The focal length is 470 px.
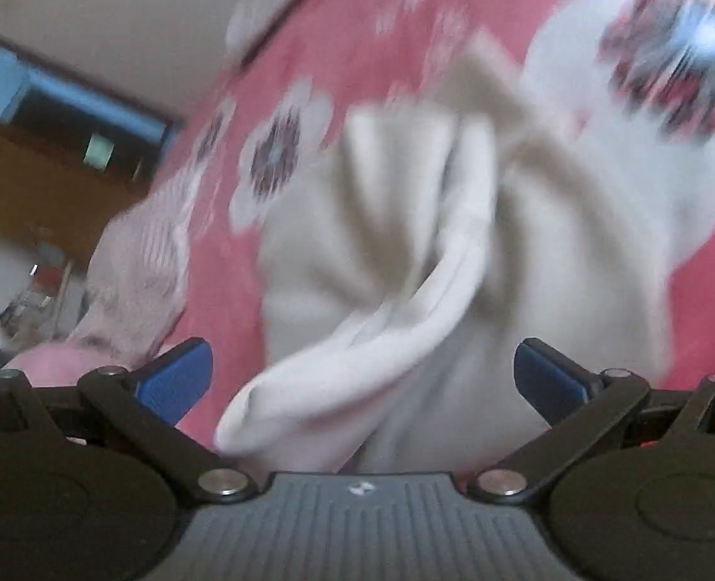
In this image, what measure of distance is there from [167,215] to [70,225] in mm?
1860

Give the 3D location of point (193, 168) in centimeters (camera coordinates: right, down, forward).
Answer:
(-35.0, -25.4, 94.1)

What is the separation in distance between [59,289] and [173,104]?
3.499 feet

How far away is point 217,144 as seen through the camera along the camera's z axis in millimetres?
878

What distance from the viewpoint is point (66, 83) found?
2.036 m

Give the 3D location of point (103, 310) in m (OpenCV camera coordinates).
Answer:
(-0.464, 0.049, 0.777)

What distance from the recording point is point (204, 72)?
6.226ft

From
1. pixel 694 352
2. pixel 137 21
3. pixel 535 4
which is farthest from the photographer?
pixel 137 21

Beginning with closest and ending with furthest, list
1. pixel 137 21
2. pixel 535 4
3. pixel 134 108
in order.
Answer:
pixel 535 4 → pixel 137 21 → pixel 134 108

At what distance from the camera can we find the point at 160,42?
173.4cm

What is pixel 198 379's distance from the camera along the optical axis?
118 millimetres

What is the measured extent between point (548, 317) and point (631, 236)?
53mm

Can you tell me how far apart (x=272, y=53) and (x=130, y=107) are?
162.3 cm

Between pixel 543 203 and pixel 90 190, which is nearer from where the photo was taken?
pixel 543 203

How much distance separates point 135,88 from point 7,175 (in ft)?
3.252

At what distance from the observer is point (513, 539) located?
0.049 m

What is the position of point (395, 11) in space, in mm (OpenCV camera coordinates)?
(42, -304, 452)

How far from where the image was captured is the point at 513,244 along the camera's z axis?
0.220m

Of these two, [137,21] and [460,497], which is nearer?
[460,497]

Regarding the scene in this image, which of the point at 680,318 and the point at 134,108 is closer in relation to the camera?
the point at 680,318

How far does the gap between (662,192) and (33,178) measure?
2.906 m

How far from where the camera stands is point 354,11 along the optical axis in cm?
54.8

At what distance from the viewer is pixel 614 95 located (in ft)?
0.710
